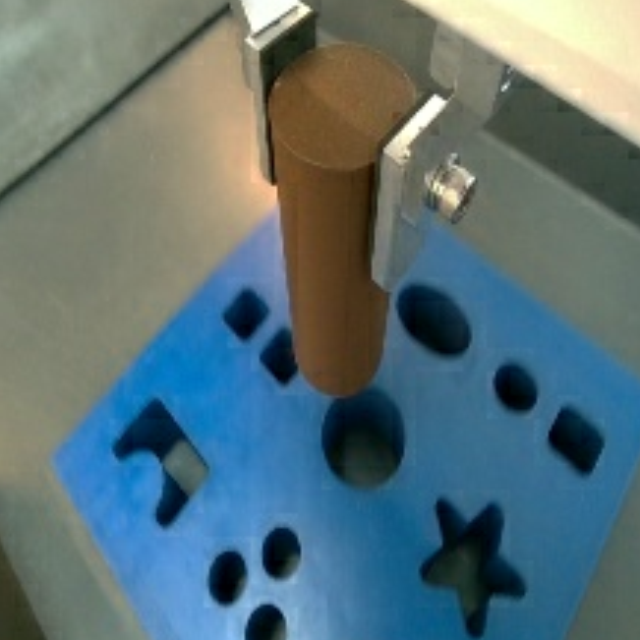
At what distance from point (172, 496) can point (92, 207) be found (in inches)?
9.18

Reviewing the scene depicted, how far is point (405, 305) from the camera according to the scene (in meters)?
0.285

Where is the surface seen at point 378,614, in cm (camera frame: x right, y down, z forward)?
(2.6, 9.8, 20.6)

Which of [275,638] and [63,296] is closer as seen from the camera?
[275,638]

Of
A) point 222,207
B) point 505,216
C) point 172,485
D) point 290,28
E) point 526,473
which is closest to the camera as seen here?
point 290,28

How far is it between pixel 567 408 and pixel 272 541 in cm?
15.9

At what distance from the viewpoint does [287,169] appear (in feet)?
0.398

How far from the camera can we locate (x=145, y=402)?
255 mm

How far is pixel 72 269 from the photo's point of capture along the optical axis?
0.363 meters

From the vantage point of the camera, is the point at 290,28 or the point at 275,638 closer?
the point at 290,28

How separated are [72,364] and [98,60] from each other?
0.238 m

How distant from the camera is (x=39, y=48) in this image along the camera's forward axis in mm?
408

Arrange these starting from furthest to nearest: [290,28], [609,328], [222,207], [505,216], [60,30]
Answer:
1. [60,30]
2. [222,207]
3. [505,216]
4. [609,328]
5. [290,28]

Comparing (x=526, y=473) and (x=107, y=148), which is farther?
(x=107, y=148)

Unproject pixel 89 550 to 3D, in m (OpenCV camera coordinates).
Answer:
(-0.138, 0.103, 0.275)

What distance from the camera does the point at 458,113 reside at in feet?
0.360

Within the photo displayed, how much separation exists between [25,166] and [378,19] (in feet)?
1.102

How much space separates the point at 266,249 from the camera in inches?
11.51

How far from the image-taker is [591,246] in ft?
1.101

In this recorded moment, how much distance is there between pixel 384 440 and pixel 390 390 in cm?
4.2

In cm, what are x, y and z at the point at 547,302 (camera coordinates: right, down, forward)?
(15.8, -0.9, 32.1)

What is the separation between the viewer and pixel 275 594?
0.696ft

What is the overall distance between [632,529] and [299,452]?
189 millimetres
